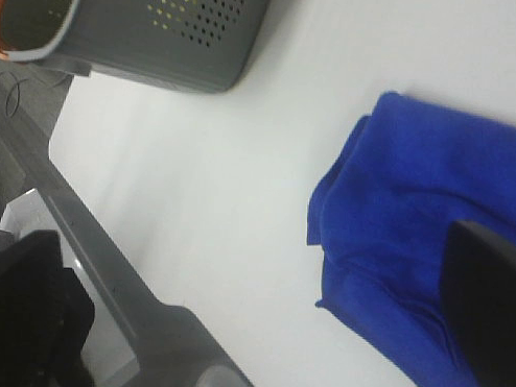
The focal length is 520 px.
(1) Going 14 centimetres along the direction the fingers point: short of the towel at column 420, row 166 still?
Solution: yes
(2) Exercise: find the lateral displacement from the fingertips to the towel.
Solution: Something like 11.2 centimetres right.
